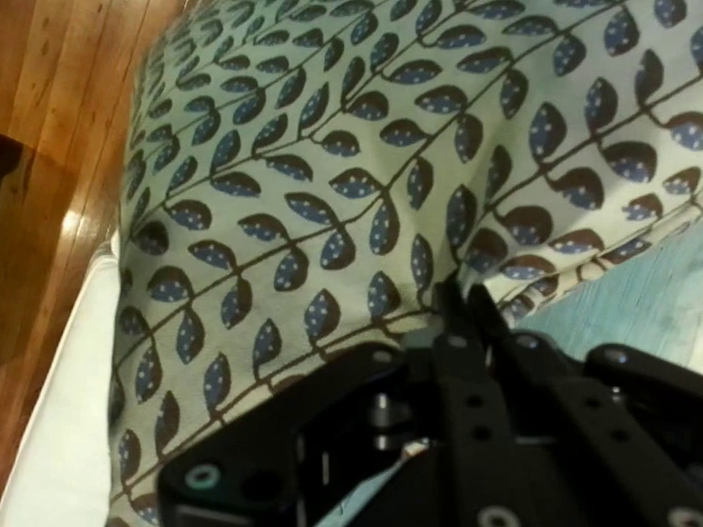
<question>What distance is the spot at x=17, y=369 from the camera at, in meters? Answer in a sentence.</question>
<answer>From the viewpoint of this photo, the spot at x=17, y=369 is 1.524 meters away.</answer>
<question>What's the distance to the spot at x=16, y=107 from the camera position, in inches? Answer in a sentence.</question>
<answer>From where the picture was taken, the spot at x=16, y=107 is about 46.2 inches away.</answer>
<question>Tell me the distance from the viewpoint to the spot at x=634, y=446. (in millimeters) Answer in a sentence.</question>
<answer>The camera sees the spot at x=634, y=446 at a depth of 84 millimeters.</answer>
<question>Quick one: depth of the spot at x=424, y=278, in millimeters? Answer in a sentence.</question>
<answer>The depth of the spot at x=424, y=278 is 174 millimeters.</answer>
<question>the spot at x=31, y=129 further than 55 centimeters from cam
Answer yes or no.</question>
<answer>yes</answer>
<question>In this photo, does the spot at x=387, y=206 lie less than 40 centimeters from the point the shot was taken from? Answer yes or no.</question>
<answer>yes</answer>
